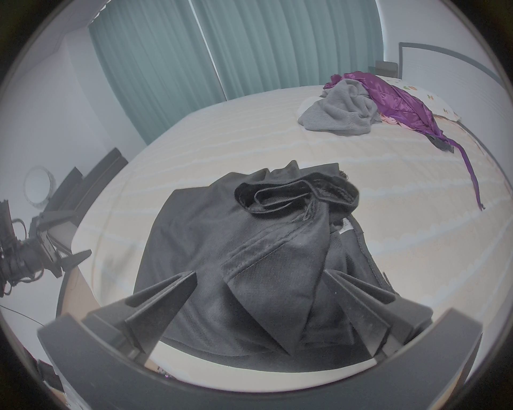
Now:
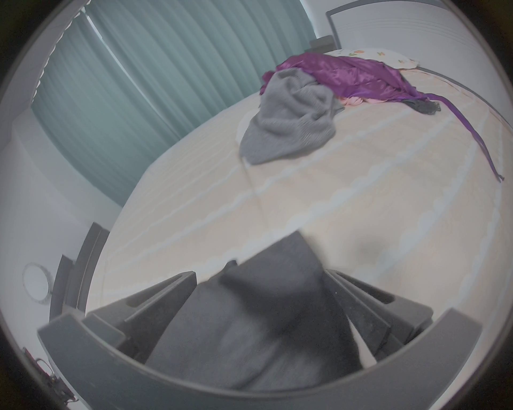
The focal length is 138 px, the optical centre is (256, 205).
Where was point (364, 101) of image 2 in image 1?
[397, 123]
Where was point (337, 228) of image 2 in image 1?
[357, 169]
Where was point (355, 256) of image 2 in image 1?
[365, 182]
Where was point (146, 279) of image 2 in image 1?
[193, 178]
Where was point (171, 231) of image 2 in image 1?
[229, 152]
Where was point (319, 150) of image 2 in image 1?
[355, 136]
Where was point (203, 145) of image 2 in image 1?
[260, 109]
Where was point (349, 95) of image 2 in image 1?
[388, 115]
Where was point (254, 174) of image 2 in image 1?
[308, 134]
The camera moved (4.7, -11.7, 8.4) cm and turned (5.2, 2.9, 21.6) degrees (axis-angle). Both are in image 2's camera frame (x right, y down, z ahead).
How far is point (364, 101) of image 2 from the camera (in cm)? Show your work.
Same point in image 1: (397, 123)
Lens distortion: too large to triangulate
Depth by eye ≈ 22.4 cm
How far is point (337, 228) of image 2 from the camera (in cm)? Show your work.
Same point in image 1: (357, 169)
Lens distortion: too large to triangulate
Depth by eye ≈ 12.0 cm
